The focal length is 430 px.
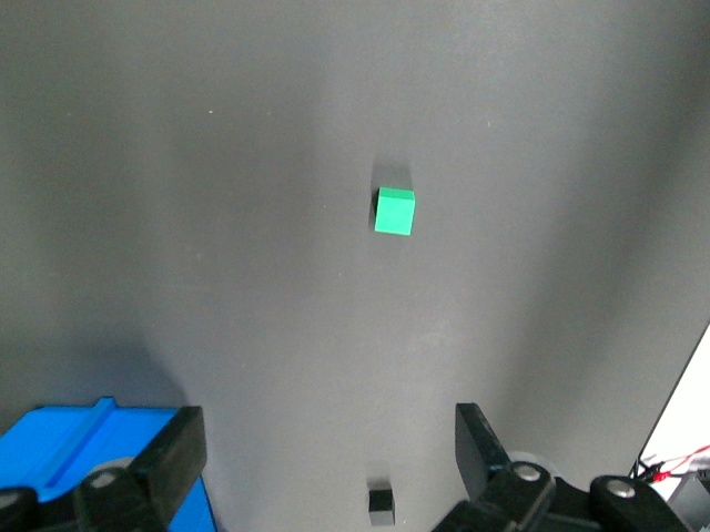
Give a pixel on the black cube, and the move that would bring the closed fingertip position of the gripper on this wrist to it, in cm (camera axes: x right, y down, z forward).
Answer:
[379,502], offset (4.3, 28.7, 47.8)

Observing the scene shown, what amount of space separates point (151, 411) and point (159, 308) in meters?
0.17

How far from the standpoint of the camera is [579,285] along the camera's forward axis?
477mm

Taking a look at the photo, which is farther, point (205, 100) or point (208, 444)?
point (208, 444)

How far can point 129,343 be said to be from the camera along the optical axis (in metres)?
0.55

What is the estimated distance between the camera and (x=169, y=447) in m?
0.12

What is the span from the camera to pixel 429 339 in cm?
52.2

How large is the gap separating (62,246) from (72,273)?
0.113ft

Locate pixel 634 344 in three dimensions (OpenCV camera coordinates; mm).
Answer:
(328, 87, 507)

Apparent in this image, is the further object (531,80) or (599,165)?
(599,165)

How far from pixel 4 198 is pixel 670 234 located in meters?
0.72

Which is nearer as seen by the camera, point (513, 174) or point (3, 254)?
point (513, 174)

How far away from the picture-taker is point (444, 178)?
1.425 ft

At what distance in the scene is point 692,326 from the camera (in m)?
0.49

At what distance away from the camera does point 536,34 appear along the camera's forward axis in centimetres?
37.3

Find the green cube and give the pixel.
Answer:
(394, 212)

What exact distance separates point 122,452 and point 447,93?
562 mm

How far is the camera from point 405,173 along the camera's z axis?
435 mm

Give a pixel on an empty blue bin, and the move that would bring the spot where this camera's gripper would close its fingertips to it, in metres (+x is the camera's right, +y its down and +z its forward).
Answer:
[67, 438], offset (-0.360, 0.151, 0.377)

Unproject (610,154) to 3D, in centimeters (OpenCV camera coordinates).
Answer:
(24.5, -11.3, 41.4)
